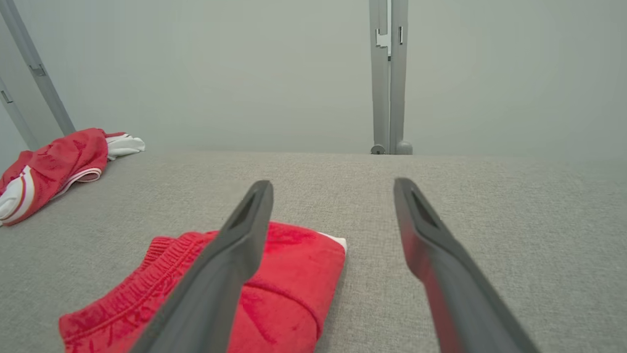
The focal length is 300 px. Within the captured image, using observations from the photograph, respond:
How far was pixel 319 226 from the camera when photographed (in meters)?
0.302

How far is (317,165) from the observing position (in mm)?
424

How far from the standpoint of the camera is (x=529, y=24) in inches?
21.52

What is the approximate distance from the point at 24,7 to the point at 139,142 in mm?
631

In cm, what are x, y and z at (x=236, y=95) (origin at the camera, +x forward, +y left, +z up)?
(77.6, 19.7, 20.8)

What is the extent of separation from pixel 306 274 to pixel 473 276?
0.154m

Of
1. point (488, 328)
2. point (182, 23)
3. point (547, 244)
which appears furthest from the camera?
point (182, 23)

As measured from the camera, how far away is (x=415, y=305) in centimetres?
22.0

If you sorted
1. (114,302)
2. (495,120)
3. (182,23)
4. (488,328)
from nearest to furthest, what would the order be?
1. (488,328)
2. (114,302)
3. (495,120)
4. (182,23)

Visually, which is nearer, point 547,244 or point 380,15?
point 547,244

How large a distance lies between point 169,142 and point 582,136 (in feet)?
3.428

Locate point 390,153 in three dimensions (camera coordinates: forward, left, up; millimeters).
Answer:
(758, -194, 58)

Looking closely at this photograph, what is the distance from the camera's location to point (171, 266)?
8.81 inches

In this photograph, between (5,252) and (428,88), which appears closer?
(5,252)

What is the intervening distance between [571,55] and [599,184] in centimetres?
38.9

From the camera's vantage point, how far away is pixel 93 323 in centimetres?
19.7

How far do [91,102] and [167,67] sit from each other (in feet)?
1.029

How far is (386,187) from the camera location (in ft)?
1.155

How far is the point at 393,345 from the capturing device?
0.199 metres

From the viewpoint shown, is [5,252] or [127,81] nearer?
[5,252]

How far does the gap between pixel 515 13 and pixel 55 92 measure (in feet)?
4.036

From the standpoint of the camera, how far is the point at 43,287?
0.283m

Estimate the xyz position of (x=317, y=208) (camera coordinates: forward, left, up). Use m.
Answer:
(0.329, -0.005, -0.034)
